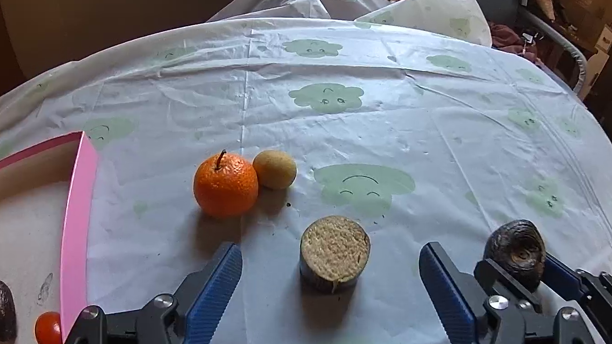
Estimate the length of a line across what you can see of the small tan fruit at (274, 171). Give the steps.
Physical span ≈ 2.5 cm
Opposite edges: (274, 149), (274, 190)
Apparent span = 190 - 149 = 41 px
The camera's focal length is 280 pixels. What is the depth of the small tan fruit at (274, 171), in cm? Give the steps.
Distance from the camera = focal length × physical span / apparent span = 280 × 2.5 / 41 = 17.1 cm
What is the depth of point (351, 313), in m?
0.132
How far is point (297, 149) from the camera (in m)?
0.201
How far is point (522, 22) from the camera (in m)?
1.014
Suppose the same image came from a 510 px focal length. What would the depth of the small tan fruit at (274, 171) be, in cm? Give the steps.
Distance from the camera = focal length × physical span / apparent span = 510 × 2.5 / 41 = 31.1 cm
